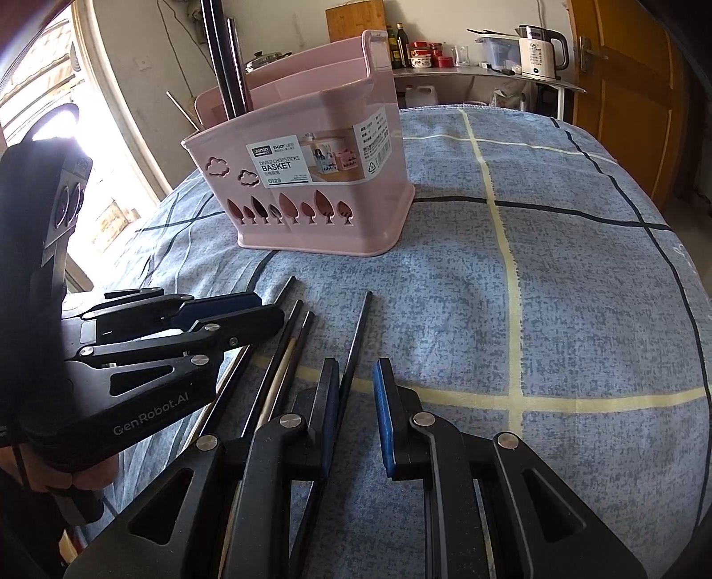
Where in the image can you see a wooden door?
[623, 89]

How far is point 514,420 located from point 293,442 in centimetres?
9.0

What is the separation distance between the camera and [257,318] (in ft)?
0.447

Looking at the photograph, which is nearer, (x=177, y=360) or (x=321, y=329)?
(x=177, y=360)

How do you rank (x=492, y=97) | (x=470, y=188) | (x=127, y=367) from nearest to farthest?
(x=127, y=367), (x=470, y=188), (x=492, y=97)

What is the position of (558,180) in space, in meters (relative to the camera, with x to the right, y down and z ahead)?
(0.195, -0.113, 0.189)

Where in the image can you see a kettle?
(538, 45)

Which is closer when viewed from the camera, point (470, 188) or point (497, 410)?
point (497, 410)

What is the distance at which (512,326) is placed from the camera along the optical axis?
12.2 cm

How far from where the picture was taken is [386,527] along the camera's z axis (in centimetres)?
8.1

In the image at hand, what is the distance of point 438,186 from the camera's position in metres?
0.213

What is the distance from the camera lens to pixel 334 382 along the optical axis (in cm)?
10.2

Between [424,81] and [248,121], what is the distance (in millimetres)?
1381

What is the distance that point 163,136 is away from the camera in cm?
92.0

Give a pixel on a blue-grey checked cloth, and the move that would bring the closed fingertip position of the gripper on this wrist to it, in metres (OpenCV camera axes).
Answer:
(534, 267), offset (0.108, -0.056, 0.010)

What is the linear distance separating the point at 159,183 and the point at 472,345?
5.008ft

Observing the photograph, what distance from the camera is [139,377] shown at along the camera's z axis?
7.0cm

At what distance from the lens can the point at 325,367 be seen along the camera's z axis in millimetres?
110

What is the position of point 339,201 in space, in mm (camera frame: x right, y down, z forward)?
(-9, -59, 159)

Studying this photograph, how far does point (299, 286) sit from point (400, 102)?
1.389 m
